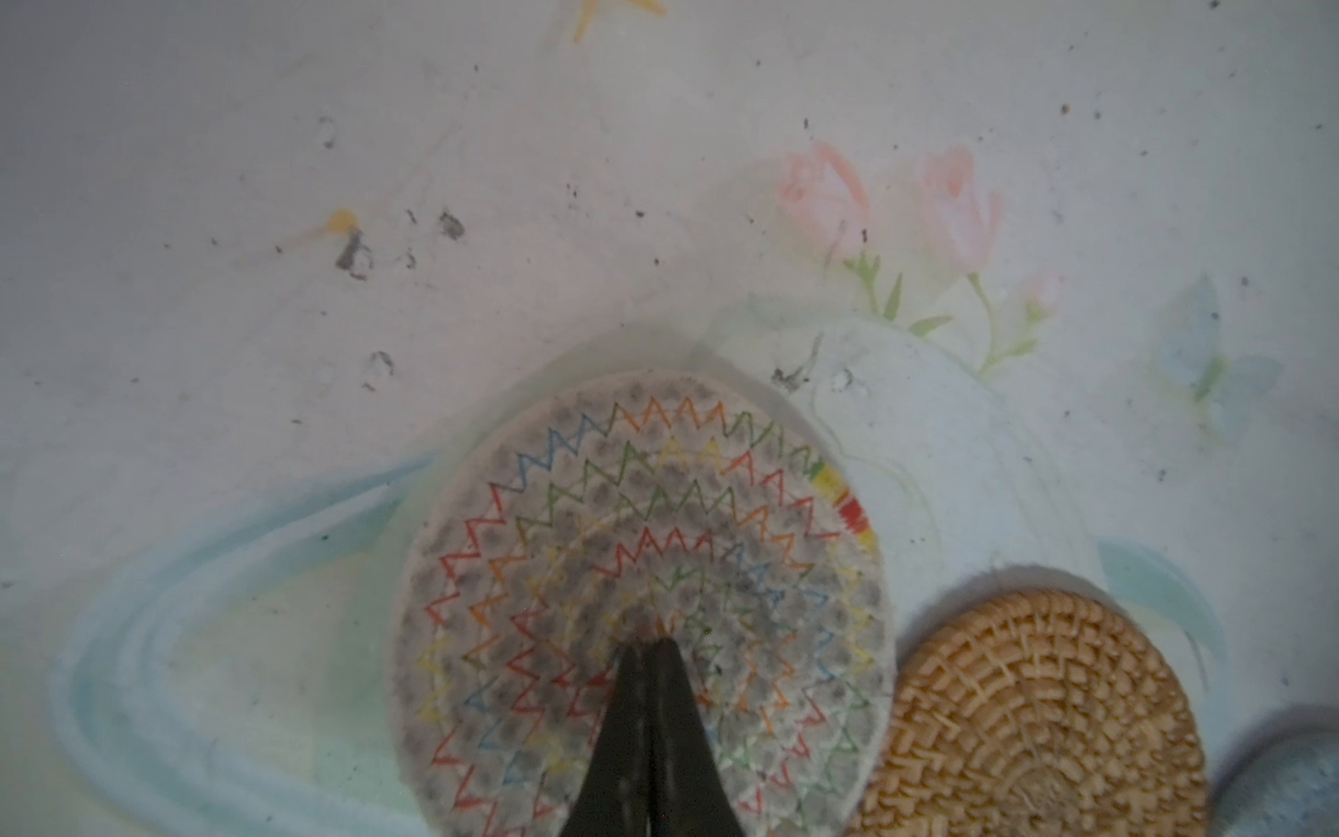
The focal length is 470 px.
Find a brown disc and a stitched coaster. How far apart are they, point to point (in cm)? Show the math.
Brown disc: at (1043, 736), depth ≈ 11.6 cm
Stitched coaster: at (644, 513), depth ≈ 9.6 cm
Offset across the image ≈ 11.3 cm
Depth offset = 11.6 − 9.6 = 2.0 cm
Total distance = √(offset across the image² + depth offset²) = √(11.3² + 2.0²) = 11.5 cm
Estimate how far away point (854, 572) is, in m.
0.104
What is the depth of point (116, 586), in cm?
8.6
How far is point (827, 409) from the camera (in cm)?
11.3
